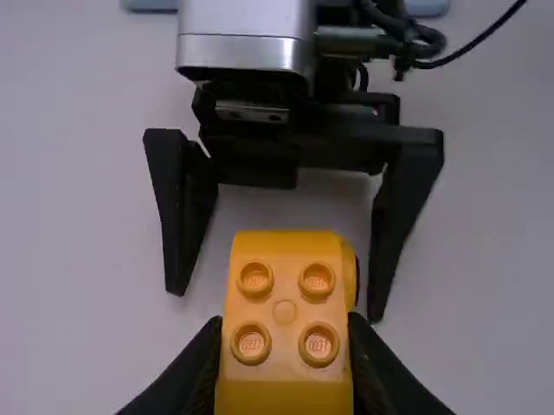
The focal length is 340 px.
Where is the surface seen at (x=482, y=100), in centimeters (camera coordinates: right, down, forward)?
(16.4, -9.1, 27.8)

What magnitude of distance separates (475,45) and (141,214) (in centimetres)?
33.8

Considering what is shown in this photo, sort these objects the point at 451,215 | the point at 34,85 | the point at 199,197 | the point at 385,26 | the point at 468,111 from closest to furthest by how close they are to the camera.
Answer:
the point at 385,26 < the point at 199,197 < the point at 451,215 < the point at 468,111 < the point at 34,85

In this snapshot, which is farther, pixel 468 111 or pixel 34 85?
pixel 34 85

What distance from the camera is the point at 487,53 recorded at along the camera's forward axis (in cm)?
31.8

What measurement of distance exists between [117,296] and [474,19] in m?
0.423

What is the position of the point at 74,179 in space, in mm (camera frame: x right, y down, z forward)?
(-149, -22, 239)

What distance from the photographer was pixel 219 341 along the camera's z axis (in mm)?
79

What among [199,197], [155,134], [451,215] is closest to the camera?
[155,134]

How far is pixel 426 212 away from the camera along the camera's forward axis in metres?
0.214

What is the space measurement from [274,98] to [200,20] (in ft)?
0.154

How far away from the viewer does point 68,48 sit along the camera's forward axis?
34.6 cm

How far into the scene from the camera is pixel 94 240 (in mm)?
208

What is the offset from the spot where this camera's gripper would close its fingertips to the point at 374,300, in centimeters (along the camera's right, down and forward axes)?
(4.1, 0.7, 6.3)

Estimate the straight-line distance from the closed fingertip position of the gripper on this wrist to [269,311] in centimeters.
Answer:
1.1

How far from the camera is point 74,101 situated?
0.958 ft

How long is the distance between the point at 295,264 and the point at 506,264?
158 millimetres

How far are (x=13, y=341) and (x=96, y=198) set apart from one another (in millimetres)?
95

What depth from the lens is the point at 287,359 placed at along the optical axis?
3.25 inches

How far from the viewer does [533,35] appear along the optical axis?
13.11 inches

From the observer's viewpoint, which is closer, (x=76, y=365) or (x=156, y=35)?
(x=76, y=365)

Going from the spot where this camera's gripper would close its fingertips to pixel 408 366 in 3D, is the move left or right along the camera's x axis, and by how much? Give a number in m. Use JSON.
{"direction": "right", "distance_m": 0.059}

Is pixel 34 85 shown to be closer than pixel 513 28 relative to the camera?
Yes

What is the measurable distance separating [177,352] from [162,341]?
11 mm

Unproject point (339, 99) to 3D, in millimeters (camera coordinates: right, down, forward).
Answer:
(27, -55, 166)

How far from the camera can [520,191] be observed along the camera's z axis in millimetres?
222

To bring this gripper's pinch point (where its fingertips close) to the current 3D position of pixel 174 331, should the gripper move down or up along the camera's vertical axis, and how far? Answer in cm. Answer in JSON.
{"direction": "down", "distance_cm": 2.8}
